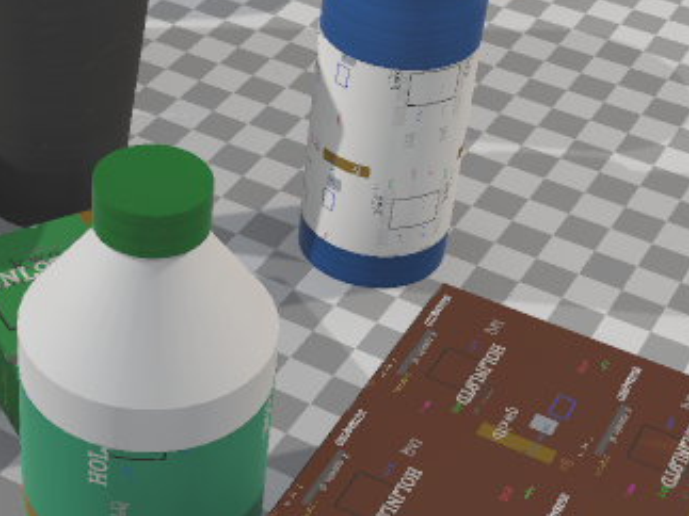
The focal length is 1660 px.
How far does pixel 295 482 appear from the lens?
1.471ft

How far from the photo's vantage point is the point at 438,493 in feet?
1.480

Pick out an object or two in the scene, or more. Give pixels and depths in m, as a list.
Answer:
- cup (47, 35): 0.560 m
- bottle (141, 412): 0.406 m

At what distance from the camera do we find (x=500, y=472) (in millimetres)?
460

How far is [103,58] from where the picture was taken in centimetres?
57.6

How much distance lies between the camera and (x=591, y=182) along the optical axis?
68.2 cm

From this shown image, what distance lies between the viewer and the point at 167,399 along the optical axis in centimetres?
40.6

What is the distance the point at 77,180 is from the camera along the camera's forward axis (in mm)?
609
